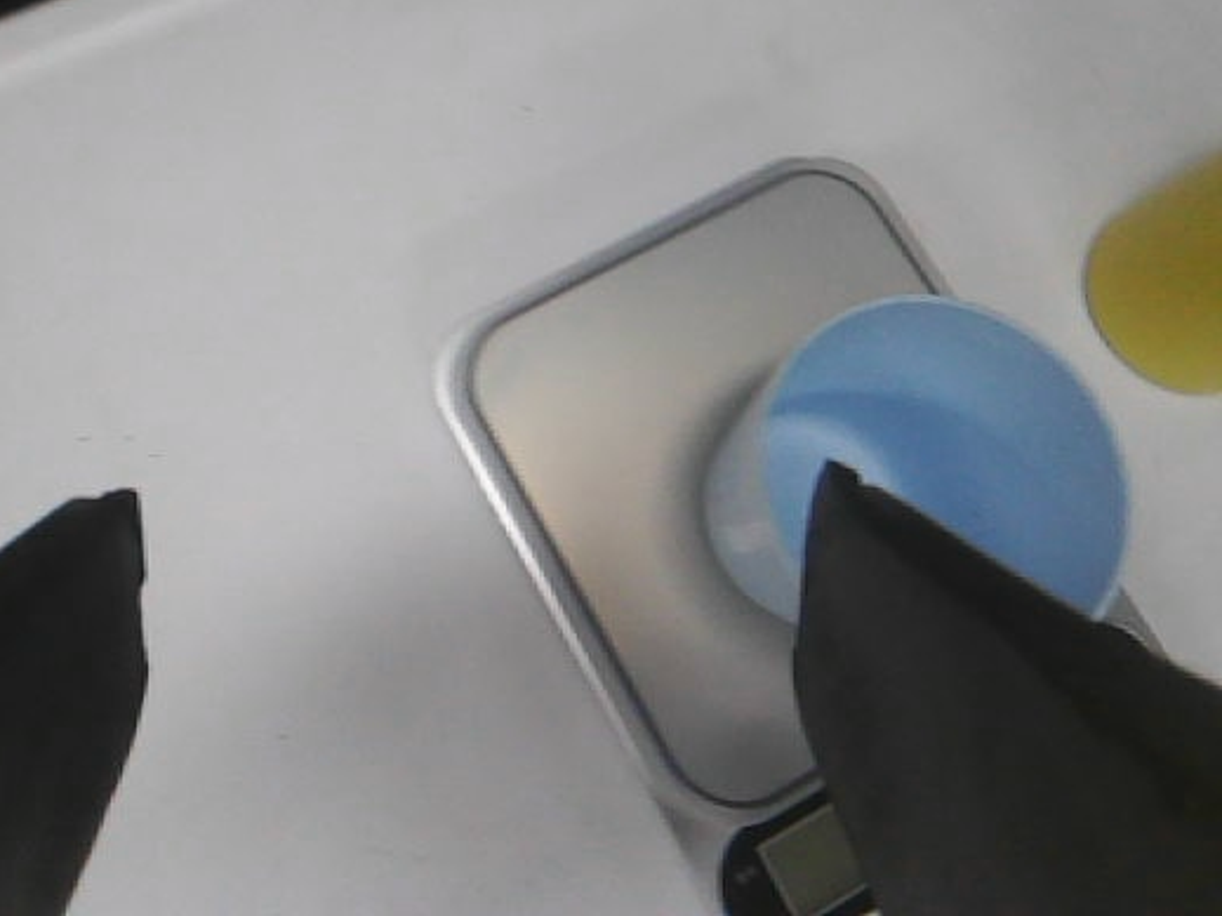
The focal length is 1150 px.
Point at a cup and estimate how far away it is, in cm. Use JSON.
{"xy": [921, 392], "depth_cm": 27.0}
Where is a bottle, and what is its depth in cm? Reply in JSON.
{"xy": [1157, 257], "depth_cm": 34.2}
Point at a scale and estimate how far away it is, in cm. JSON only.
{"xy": [592, 396], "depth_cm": 31.5}
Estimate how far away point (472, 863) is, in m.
0.313
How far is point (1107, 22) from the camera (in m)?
0.401
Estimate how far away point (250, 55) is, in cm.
37.7
